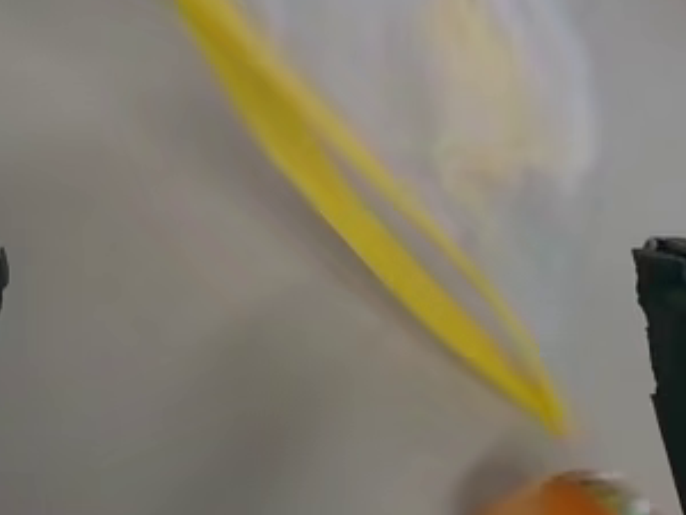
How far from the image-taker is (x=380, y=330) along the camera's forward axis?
224 mm

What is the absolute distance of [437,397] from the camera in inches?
8.92

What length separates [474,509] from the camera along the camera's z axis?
22.0cm

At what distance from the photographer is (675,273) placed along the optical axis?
9.6 centimetres

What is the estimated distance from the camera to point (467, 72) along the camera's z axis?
30.3 cm
